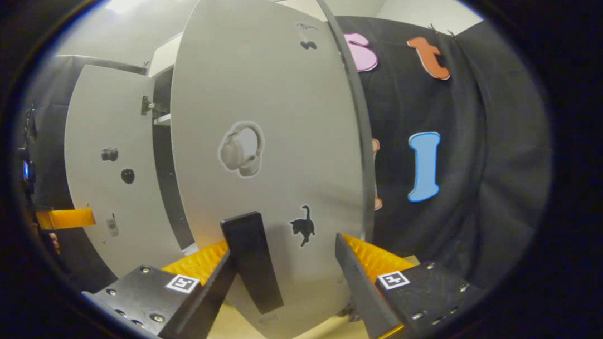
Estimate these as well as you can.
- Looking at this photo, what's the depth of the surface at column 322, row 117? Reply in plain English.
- The camera is separated from the surface at column 322, row 117 by 209 millimeters.
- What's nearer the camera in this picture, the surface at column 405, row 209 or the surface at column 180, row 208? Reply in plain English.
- Comparing the surface at column 405, row 209 and the surface at column 180, row 208, the smaller distance from the camera belongs to the surface at column 180, row 208.
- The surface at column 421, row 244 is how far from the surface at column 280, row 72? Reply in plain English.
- The direct distance between the surface at column 280, row 72 and the surface at column 421, row 244 works out to 875 millimeters.
